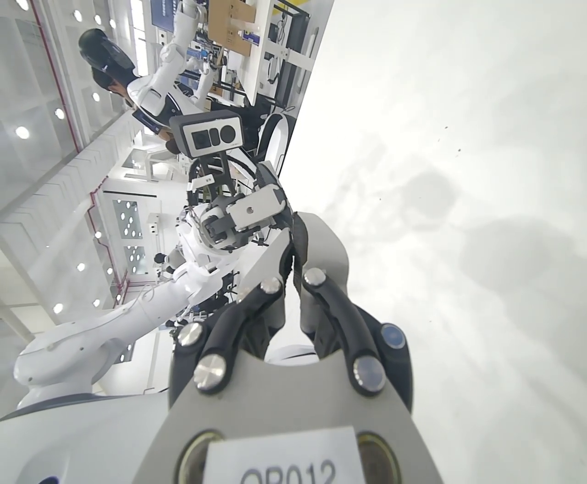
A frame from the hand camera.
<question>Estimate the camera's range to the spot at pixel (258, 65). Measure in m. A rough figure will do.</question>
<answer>1.13</answer>
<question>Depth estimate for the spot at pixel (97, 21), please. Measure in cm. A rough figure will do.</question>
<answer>387</answer>
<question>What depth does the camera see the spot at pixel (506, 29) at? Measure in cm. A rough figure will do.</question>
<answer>16</answer>
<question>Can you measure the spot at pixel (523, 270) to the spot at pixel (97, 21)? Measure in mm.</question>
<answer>6799</answer>
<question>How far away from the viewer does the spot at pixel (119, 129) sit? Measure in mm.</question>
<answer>4584</answer>
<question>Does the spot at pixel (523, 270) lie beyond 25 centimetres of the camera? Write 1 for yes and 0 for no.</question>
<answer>0</answer>
